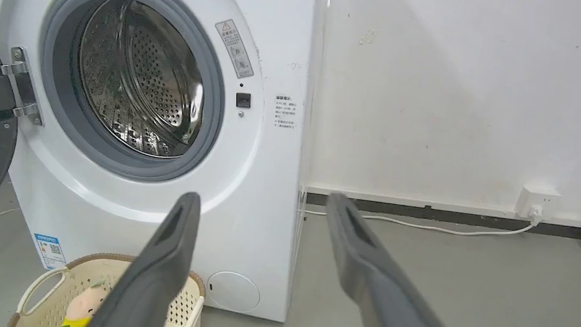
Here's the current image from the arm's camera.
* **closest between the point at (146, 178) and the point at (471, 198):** The point at (146, 178)
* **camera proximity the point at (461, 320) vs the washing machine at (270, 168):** The washing machine at (270, 168)
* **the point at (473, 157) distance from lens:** 39.5 inches
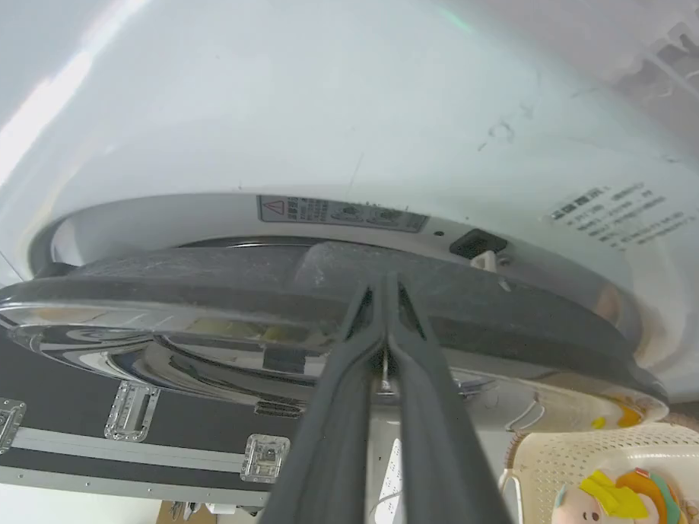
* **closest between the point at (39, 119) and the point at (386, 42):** The point at (386, 42)
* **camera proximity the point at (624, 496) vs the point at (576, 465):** The point at (624, 496)
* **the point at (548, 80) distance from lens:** 3.2 inches
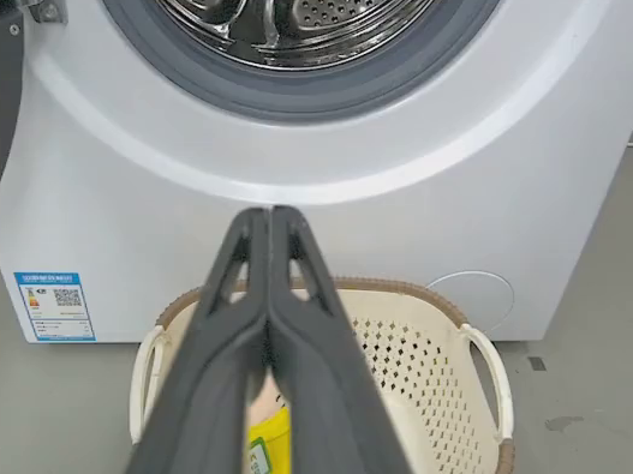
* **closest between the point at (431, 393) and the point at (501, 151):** The point at (501, 151)
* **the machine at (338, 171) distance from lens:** 21.9 inches
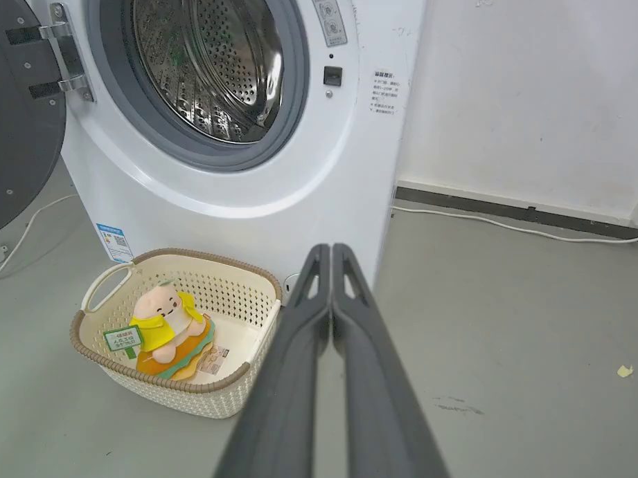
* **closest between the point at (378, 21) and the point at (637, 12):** The point at (378, 21)
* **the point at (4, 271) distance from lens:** 31.6 inches
